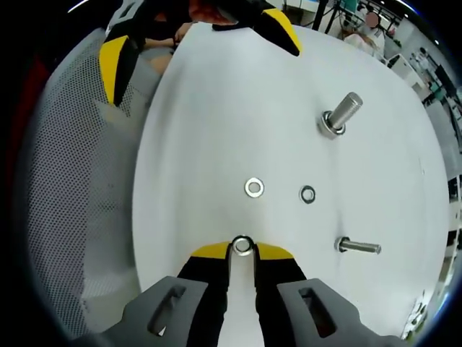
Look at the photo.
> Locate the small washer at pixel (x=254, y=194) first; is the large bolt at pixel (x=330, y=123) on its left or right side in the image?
right
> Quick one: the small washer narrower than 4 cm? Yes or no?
yes
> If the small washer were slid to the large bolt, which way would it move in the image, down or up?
up
